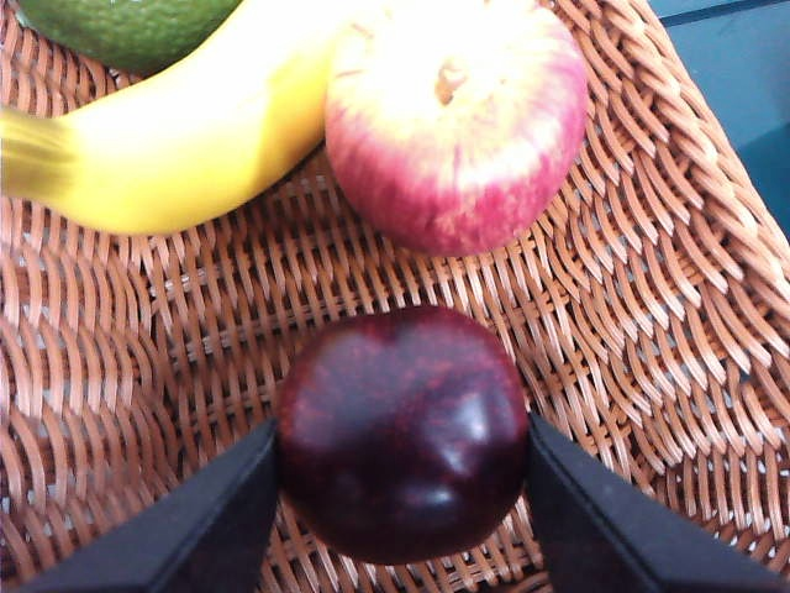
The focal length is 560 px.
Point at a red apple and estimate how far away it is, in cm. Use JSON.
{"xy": [457, 117], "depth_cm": 13.0}
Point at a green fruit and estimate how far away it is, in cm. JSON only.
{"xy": [125, 25], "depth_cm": 16.7}
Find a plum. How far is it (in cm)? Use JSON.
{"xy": [401, 433], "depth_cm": 10.2}
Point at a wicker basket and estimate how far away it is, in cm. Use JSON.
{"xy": [642, 310], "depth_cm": 16.2}
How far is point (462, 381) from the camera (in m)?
0.107
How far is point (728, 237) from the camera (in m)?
0.140
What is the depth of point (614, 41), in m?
0.157
